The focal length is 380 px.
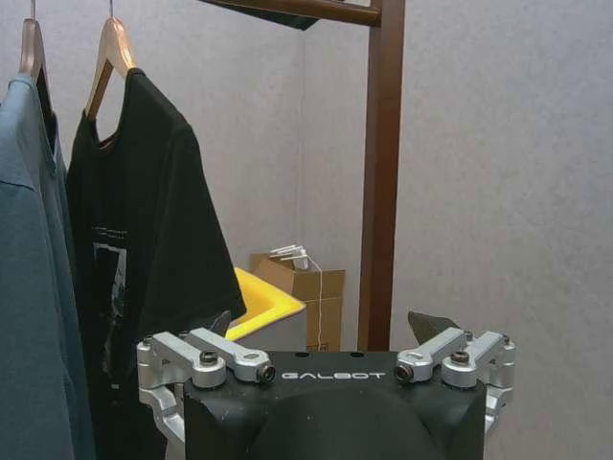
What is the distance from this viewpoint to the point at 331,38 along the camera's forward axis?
2.150 metres

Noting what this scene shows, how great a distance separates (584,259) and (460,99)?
57.2 cm

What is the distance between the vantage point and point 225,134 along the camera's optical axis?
2218 millimetres

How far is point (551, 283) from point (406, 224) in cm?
44.8

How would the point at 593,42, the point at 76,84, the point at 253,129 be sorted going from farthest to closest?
the point at 253,129 → the point at 76,84 → the point at 593,42

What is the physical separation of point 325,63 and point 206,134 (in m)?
0.813

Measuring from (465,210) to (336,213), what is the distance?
0.983 metres

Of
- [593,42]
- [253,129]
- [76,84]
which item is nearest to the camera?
[593,42]

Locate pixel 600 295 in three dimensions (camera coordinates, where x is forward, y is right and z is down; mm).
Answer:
(971, 775, 164)

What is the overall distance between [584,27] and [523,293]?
0.719 metres

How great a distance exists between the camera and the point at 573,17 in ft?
3.190

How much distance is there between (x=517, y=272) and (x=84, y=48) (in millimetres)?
2097

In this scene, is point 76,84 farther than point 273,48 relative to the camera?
No

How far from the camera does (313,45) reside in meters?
2.315

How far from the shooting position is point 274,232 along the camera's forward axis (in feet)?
7.926

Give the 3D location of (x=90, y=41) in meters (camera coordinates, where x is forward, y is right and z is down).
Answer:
(1.818, -1.040, -0.936)

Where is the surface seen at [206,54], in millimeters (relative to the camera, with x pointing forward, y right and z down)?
(2134, -552, -1023)

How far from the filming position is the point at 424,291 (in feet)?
4.109

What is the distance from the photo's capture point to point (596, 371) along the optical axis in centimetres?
98.4

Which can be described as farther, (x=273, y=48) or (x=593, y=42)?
(x=273, y=48)

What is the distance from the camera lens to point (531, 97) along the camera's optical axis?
3.382ft

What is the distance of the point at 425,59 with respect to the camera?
1.150 m

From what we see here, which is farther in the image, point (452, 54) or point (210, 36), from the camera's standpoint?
point (210, 36)
